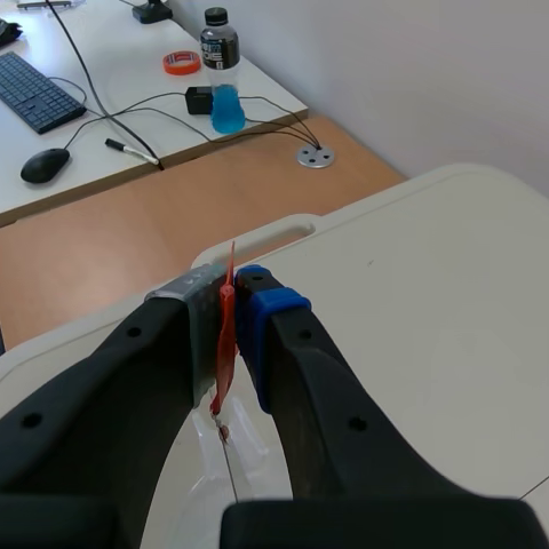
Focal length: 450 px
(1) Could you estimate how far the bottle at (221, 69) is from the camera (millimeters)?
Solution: 832
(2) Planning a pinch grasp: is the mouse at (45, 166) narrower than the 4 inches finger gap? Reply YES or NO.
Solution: YES
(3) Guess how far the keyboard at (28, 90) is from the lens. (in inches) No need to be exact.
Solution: 41
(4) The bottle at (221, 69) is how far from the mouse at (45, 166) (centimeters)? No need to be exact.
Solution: 38
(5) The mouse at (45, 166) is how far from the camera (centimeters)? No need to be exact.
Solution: 83
